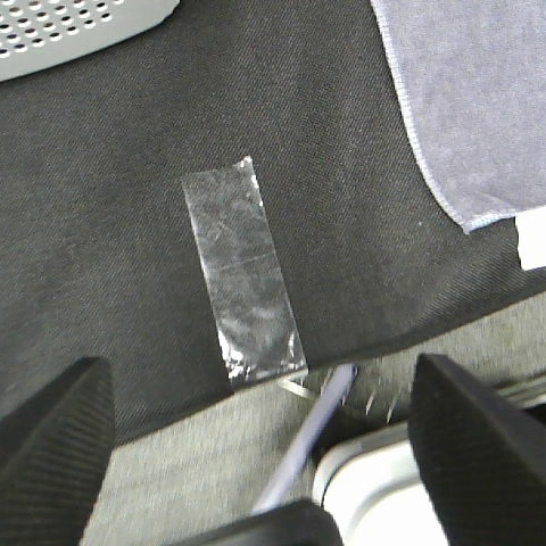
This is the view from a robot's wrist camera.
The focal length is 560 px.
In my own camera frame, to point at the greyish-lavender towel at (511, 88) I have to go up.
